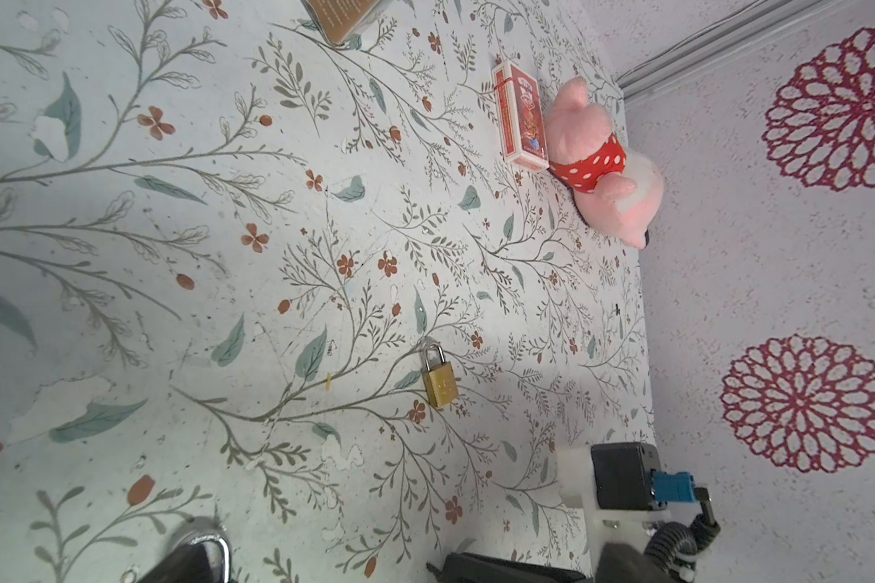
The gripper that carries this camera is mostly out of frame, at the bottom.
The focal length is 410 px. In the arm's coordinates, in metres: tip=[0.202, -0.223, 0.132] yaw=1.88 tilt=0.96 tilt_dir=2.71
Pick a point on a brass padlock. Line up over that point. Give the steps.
Brass padlock: at (437, 377)
Where the gripper would land: (198, 495)
Gap right in the picture ≈ 0.147 m
Gap up in the picture ≈ 0.055 m
Picture right, in the arm's axes = (cos(yaw), sin(yaw)) = (cos(1.88), sin(1.88)) = (-0.304, 0.953)
Picture up, in the arm's axes = (-sin(yaw), cos(yaw)) = (-0.953, -0.304)
Move = gap right × picture right + gap up × picture up = 0.147 × (-0.304, 0.953) + 0.055 × (-0.953, -0.304) = (-0.097, 0.123) m
Goal = tip + move = (0.202, -0.223) + (-0.097, 0.123) = (0.105, -0.100) m
Distance to move = √((-0.097)² + 0.123²) = 0.157 m
Lined up to begin with (within 0.02 m)? 0.157 ≥ 0.02, so no
